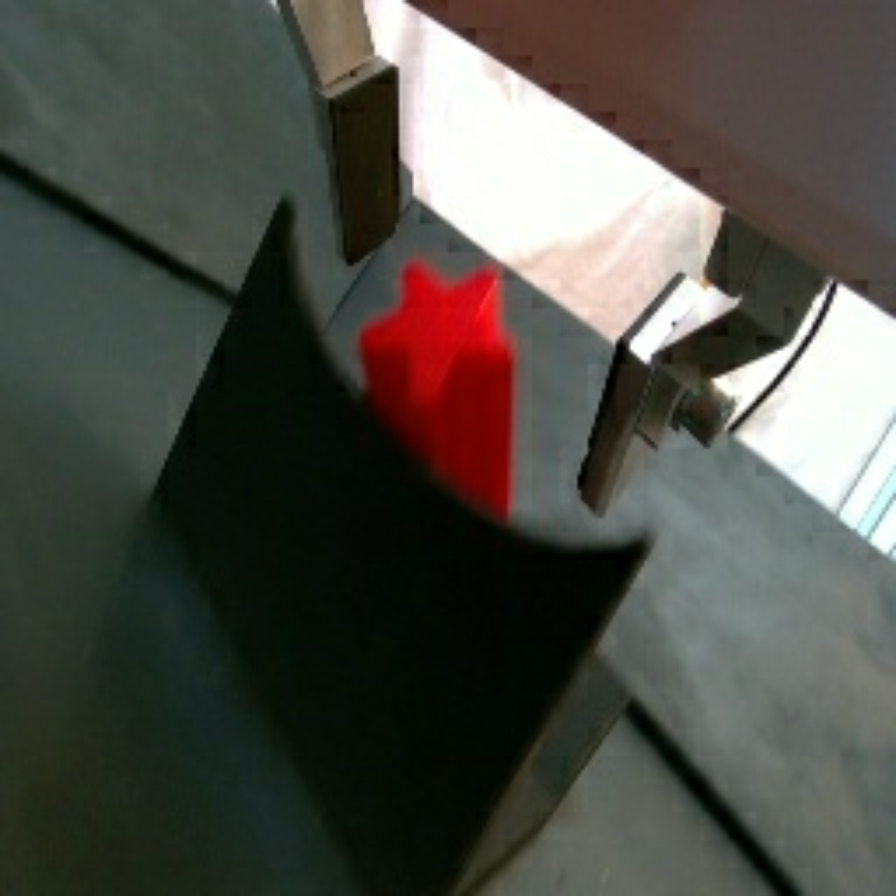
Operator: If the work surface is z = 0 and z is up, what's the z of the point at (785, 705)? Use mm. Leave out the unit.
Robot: 51
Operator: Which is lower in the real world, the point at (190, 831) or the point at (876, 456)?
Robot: point at (190, 831)
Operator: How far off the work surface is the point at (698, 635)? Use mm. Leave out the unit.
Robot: 46
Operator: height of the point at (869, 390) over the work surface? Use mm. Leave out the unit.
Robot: 238
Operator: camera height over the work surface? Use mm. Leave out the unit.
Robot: 79
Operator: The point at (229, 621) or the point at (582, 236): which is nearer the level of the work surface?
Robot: point at (229, 621)
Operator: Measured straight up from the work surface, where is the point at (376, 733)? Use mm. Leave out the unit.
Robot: 18
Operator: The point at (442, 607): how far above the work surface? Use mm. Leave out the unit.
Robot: 43
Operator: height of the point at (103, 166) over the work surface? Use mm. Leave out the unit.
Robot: 25
